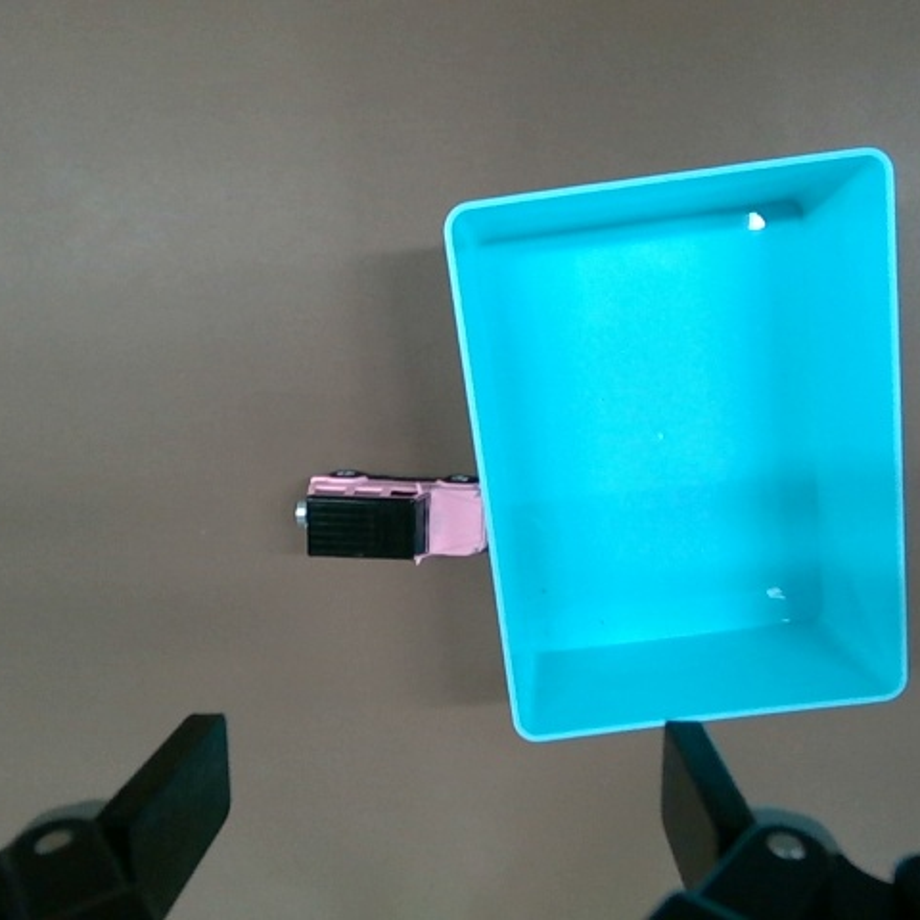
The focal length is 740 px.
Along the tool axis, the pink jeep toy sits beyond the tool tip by 319 mm.
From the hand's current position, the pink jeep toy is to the left.
